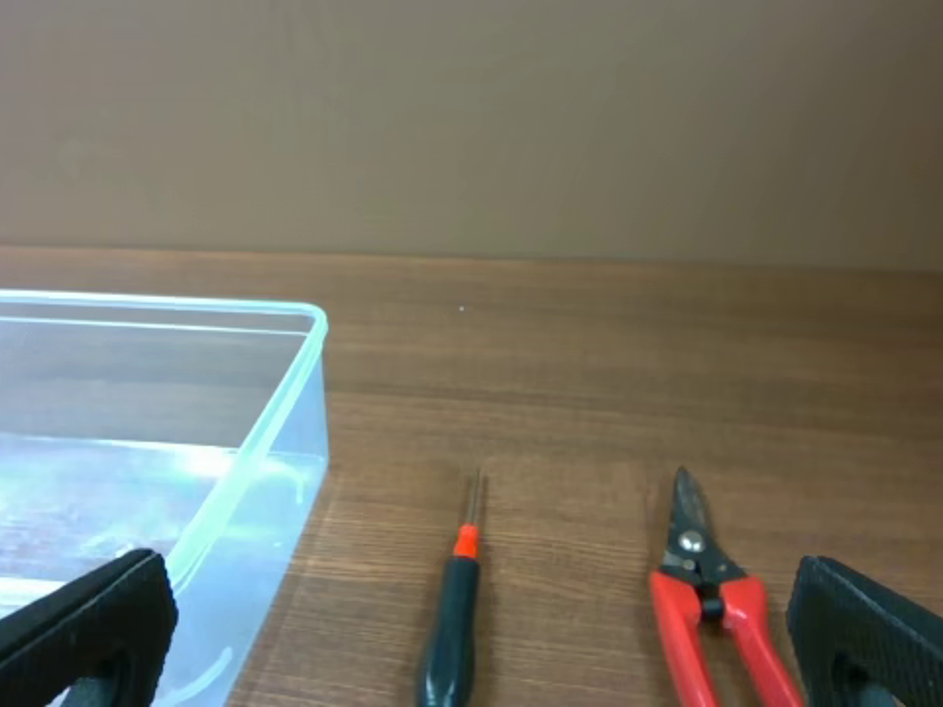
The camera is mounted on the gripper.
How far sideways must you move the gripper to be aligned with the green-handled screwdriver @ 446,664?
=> left 15 millimetres
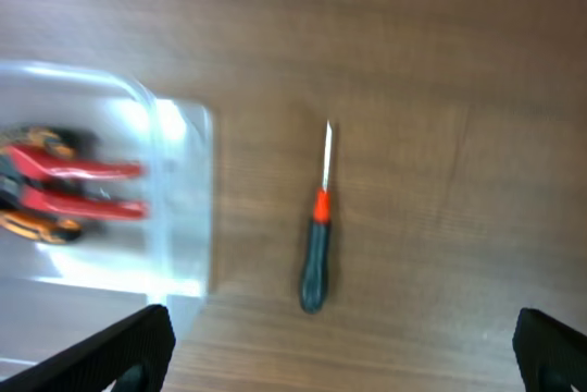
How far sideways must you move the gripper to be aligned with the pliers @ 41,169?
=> left 215 millimetres
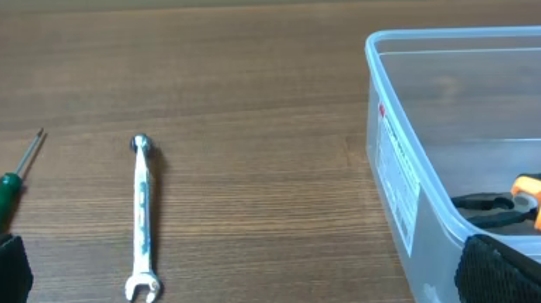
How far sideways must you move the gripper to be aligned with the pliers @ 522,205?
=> right 177 millimetres
